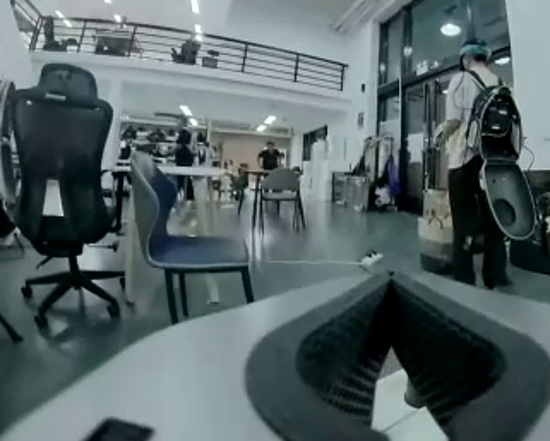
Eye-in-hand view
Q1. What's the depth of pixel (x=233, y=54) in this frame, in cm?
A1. 487.1 cm

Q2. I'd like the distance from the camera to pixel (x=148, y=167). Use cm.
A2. 110.4 cm

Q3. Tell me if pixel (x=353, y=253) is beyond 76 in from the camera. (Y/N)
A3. Y

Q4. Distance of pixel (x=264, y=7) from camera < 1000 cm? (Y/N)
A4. Y

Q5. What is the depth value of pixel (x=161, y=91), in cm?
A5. 491.6 cm

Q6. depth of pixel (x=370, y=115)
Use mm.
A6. 4630 mm

